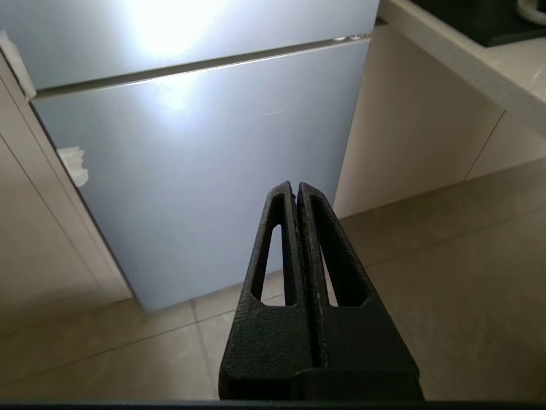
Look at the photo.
### So how far away from us is the point at (445, 116) in this picture (m)? Round it.
1.13

### Is the point at (39, 142) more than 0.5m from where the picture was taken?
yes

### Quick one: depth of the point at (530, 346) (m)? Round it.
1.12

### Which of the point at (335, 19) or the point at (131, 336) is the shorter distance from the camera?
point at (335, 19)

### Can you tell how far the point at (536, 358) is from the camera (m)? Round it.
1.10

### What's the range from the camera to the point at (443, 332) (m)? Round it.
1.14

